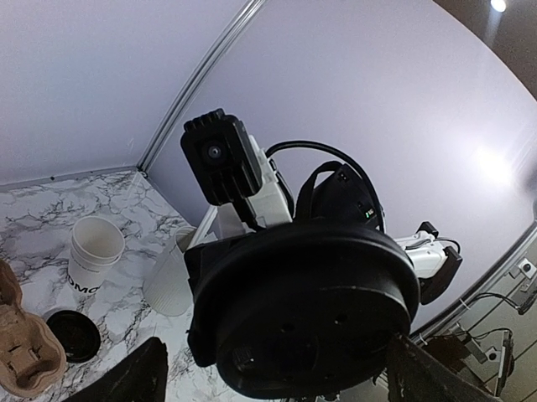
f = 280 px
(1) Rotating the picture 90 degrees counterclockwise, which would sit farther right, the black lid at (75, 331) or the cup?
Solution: the black lid
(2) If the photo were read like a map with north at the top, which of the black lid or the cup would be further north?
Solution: the cup
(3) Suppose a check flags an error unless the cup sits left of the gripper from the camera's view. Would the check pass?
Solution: yes
